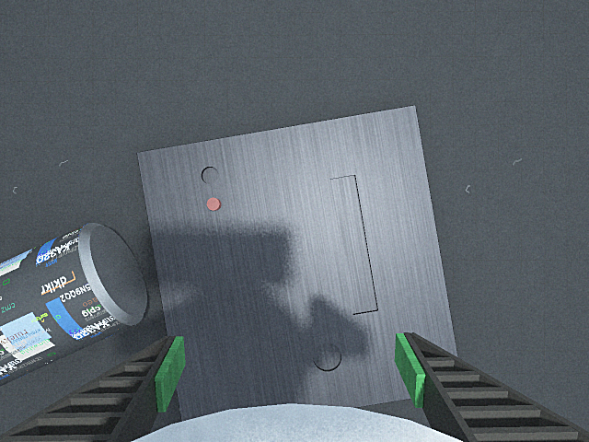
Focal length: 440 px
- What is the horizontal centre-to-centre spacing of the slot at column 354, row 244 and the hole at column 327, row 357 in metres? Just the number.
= 0.083
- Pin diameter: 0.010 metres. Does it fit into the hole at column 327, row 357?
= yes
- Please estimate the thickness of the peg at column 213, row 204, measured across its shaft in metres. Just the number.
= 0.009
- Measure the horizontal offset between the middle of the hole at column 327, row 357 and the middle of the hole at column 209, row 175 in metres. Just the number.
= 0.155
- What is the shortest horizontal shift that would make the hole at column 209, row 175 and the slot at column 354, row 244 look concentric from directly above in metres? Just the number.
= 0.115
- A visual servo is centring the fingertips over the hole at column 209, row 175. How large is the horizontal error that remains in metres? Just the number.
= 0.093
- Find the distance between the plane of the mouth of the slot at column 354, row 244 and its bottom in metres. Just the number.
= 0.004
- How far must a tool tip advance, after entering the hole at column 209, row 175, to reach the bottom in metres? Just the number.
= 0.005
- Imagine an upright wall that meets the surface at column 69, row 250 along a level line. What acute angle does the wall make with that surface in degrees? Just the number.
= 54
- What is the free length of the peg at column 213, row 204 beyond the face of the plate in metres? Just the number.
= 0.008
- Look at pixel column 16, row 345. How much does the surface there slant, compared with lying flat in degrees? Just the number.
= 28
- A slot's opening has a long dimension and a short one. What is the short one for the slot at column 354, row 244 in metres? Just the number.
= 0.018
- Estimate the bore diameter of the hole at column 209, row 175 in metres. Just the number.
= 0.013
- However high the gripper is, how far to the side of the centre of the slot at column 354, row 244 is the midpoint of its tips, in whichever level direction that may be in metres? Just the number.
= 0.047
